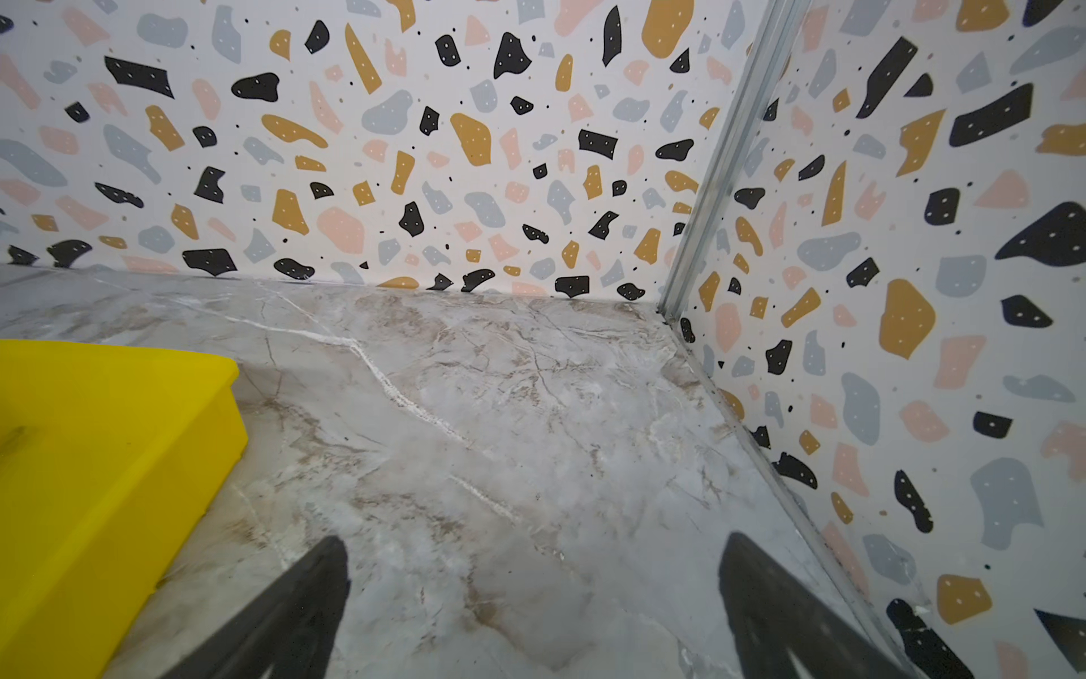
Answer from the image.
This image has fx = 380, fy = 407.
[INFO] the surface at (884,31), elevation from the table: 338 mm
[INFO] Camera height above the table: 280 mm
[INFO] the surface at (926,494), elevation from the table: 58 mm
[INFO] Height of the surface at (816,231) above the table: 176 mm
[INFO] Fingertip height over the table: 185 mm
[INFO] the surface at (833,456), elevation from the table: 19 mm
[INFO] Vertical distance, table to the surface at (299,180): 112 mm
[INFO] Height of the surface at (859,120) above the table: 272 mm
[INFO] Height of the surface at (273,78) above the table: 212 mm
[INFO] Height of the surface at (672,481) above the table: 0 mm
